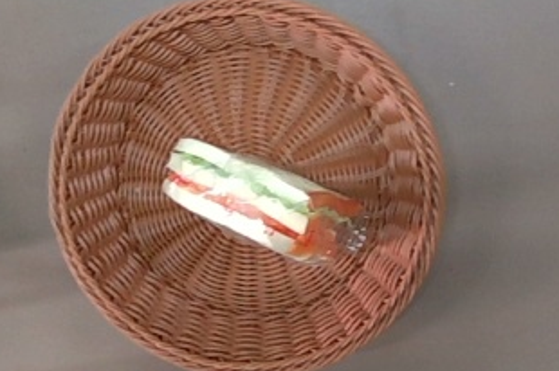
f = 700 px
- In a list sorted by increasing x-coordinate, would an object exactly at the image centre come before or after the round reddish-brown wicker basket @ [121, 253]?
- After
- Would the part of the round reddish-brown wicker basket @ [121, 253] survive a crop that discards the left half of the image?
- No
